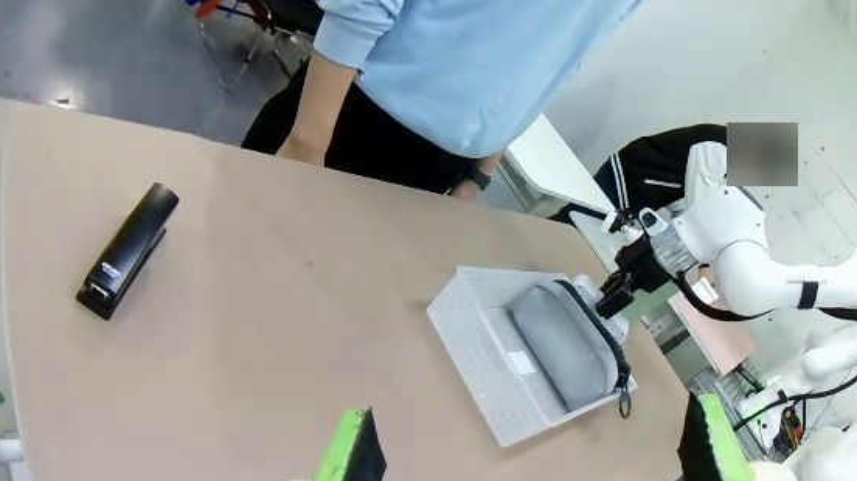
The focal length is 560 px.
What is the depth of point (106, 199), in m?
0.418
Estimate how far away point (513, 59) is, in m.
0.788
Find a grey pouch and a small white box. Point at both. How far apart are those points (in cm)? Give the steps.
Grey pouch: pixel (579, 356), depth ~ 75.7 cm
Small white box: pixel (511, 390), depth ~ 59.5 cm
Gap in the image plane ~ 10.0 cm
Depth gap = 75.7 - 59.5 = 16.2 cm
Straight-line distance = sqrt(gap in the image plane**2 + depth gap**2) = sqrt(10.0**2 + 16.2**2) = 19.0 cm
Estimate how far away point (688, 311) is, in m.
1.982
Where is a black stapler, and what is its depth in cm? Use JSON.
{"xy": [124, 255], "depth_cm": 35.8}
